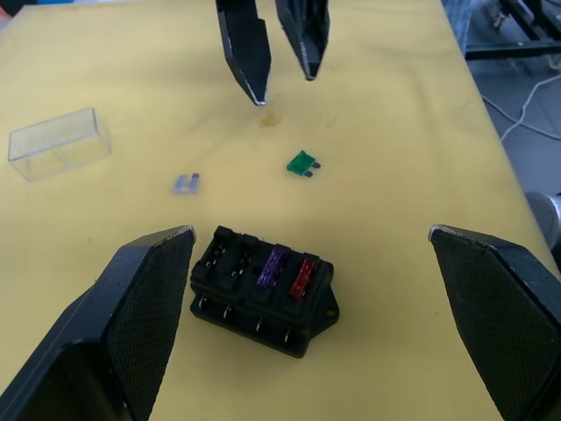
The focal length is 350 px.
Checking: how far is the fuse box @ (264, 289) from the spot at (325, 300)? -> Roughly 0.034 meters
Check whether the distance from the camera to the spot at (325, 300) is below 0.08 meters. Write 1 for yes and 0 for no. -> 0
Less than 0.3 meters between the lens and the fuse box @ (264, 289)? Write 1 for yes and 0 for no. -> 1
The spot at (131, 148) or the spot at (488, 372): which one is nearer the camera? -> The spot at (488, 372)
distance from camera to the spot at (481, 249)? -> Roughly 0.079 meters
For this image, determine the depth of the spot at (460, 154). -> Roughly 0.234 meters
